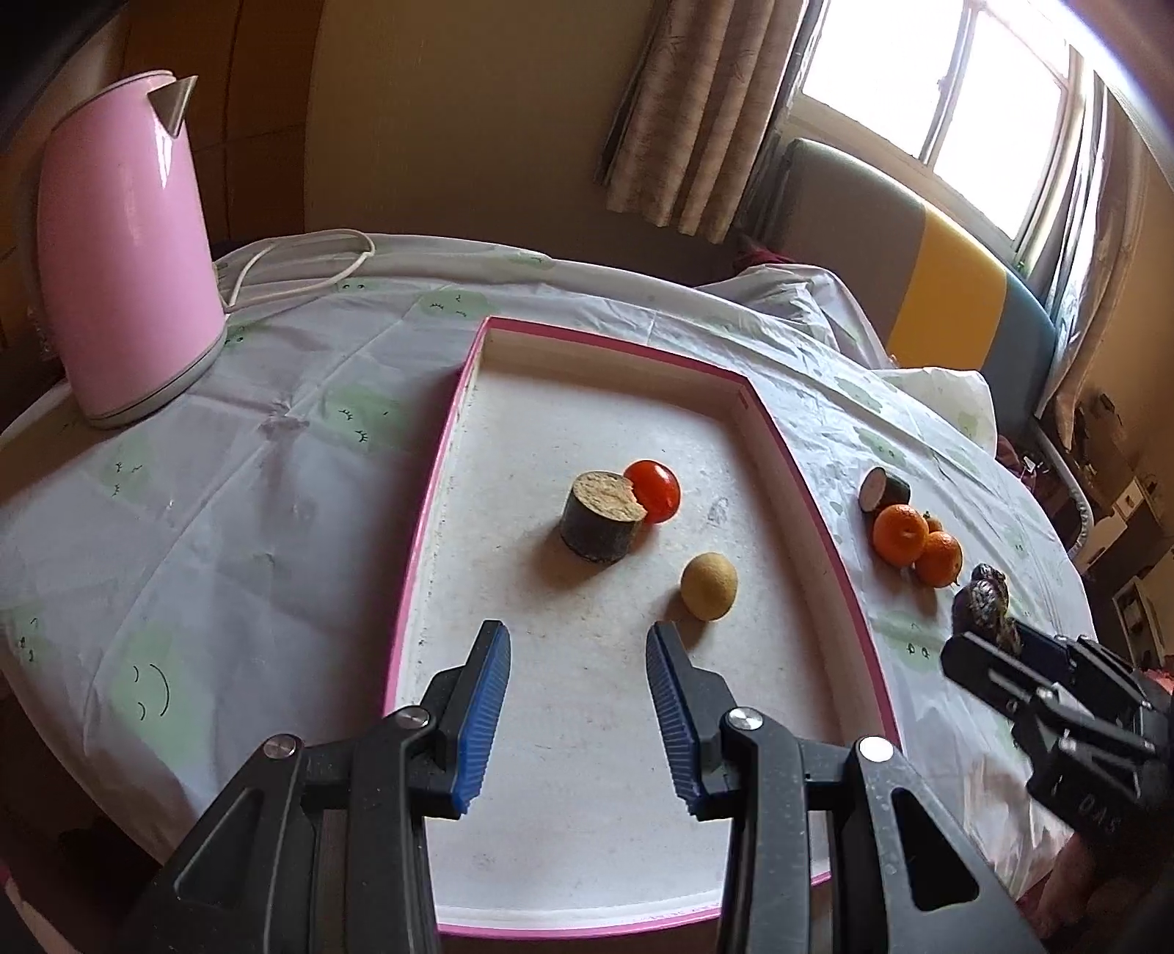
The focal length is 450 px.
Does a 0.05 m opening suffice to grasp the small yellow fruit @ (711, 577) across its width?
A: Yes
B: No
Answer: A
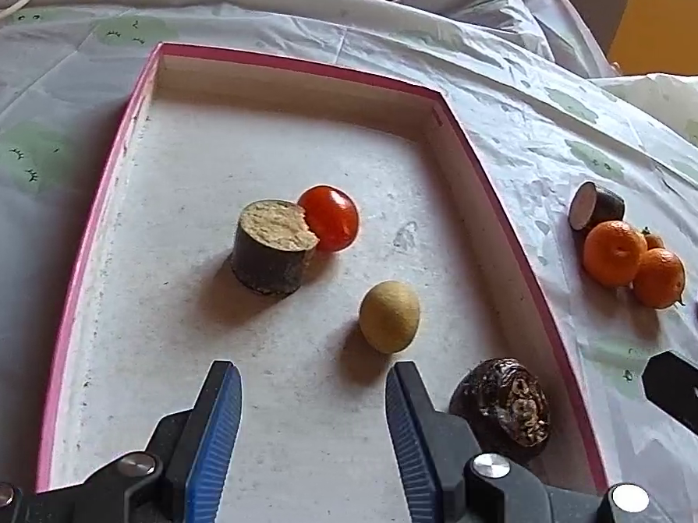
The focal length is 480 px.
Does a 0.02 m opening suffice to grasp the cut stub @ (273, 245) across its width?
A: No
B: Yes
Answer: A
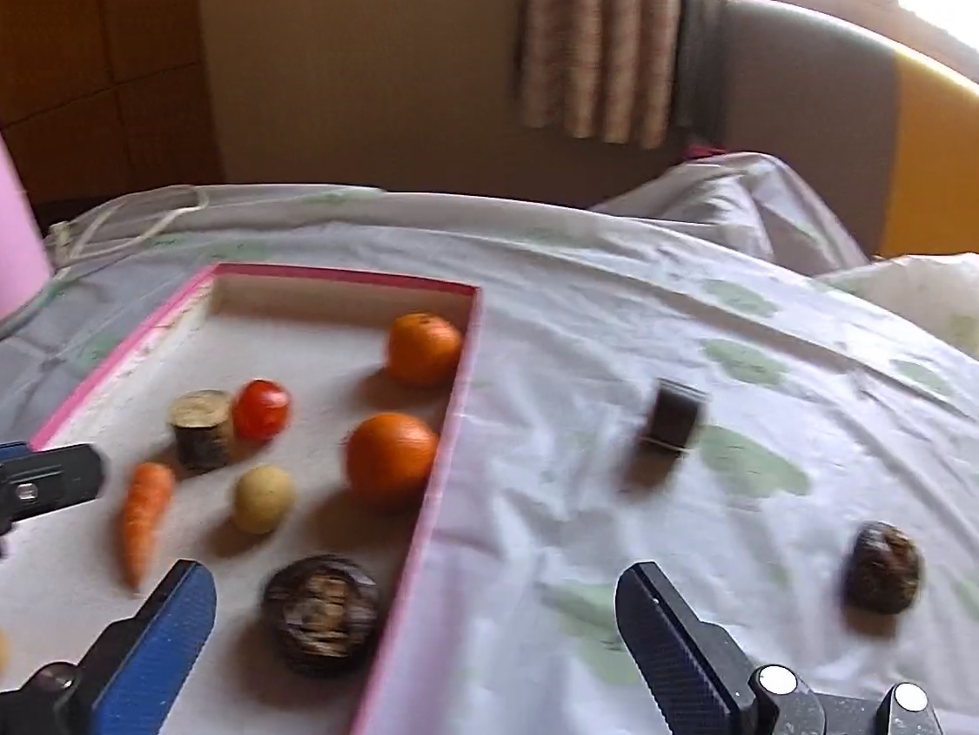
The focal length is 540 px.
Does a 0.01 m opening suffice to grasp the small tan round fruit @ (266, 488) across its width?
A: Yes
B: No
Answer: B
